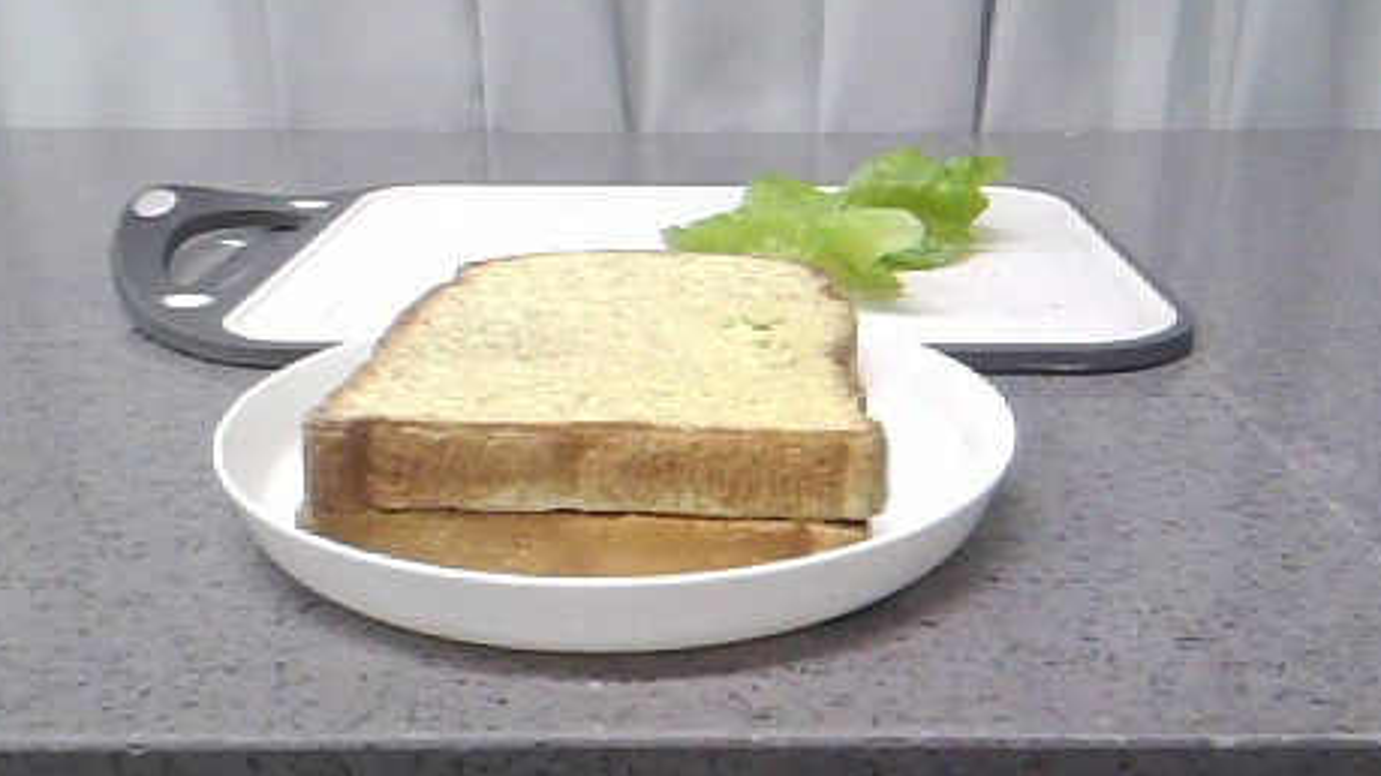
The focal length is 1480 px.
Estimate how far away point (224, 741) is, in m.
0.260
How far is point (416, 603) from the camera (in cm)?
27.6
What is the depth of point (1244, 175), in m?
0.854
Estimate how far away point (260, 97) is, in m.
0.844
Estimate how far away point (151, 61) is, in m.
0.852
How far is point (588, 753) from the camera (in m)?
0.261
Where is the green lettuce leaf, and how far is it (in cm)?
(919, 209), 53.4 cm
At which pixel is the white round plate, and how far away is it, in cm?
(940, 431), 37.5 cm
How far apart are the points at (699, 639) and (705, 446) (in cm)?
3.8
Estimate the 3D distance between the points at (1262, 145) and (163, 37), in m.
0.634
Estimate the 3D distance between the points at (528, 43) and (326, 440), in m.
0.594
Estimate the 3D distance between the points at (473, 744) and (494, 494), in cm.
5.4
